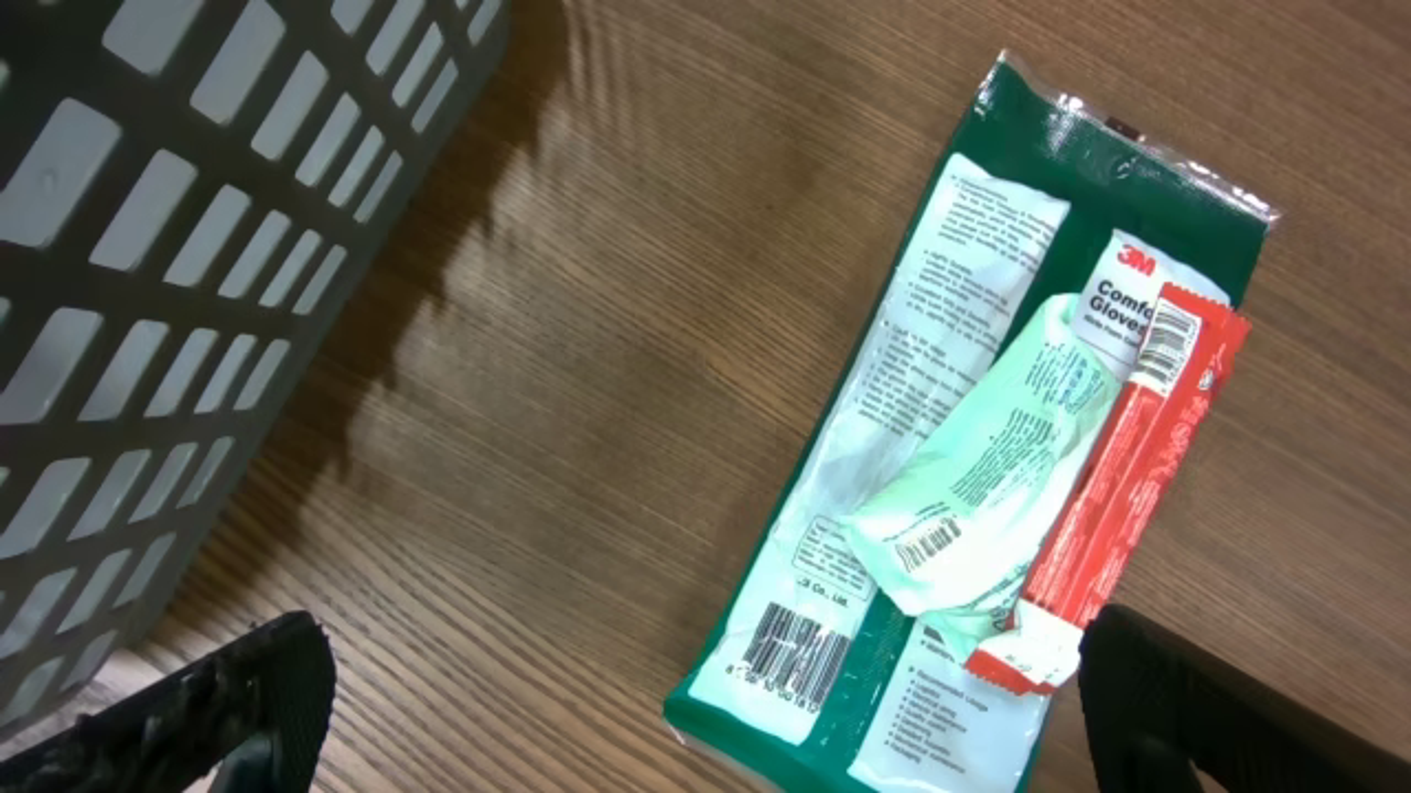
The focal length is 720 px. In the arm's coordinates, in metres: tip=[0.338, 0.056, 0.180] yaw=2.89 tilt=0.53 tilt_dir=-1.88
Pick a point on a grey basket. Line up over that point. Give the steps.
Grey basket: pixel (228, 128)
Going straight down, the gripper lands at: (689, 518)
Offset right in the picture ≈ -0.112 m
Offset up in the picture ≈ 0.101 m
Picture right, in the arm's axes = (cos(yaw), sin(yaw)) = (cos(2.89), sin(2.89)) = (-0.969, 0.249)
Picture up, in the arm's axes = (-sin(yaw), cos(yaw)) = (-0.249, -0.969)
Move = offset right · picture right + offset up · picture up = -0.112 · (-0.969, 0.249) + 0.101 · (-0.249, -0.969) = (0.083, -0.126) m
New position = tip + move = (0.338, 0.056) + (0.083, -0.126) = (0.421, -0.070) m
Length of the move = √(0.083² + (-0.126)²) = 0.151 m
Lined up before moving (within 0.02 m)? 0.151 ≥ 0.02, so no
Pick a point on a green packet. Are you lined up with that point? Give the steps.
Green packet: pixel (830, 697)
Going straight down, the gripper lands at: (689, 518)
Offset right in the picture ≈ 0.054 m
Offset up in the picture ≈ -0.066 m
Picture right, in the arm's axes = (cos(yaw), sin(yaw)) = (cos(2.89), sin(2.89)) = (-0.969, 0.249)
Picture up, in the arm's axes = (-sin(yaw), cos(yaw)) = (-0.249, -0.969)
Move = offset right · picture right + offset up · picture up = 0.054 · (-0.969, 0.249) + (-0.066) · (-0.249, -0.969) = (-0.036, 0.077) m
New position = tip + move = (0.338, 0.056) + (-0.036, 0.077) = (0.302, 0.133) m
Length of the move = √((-0.036)² + 0.077²) = 0.085 m
Lined up (within 0.02 m)? 0.085 ≥ 0.02, so no
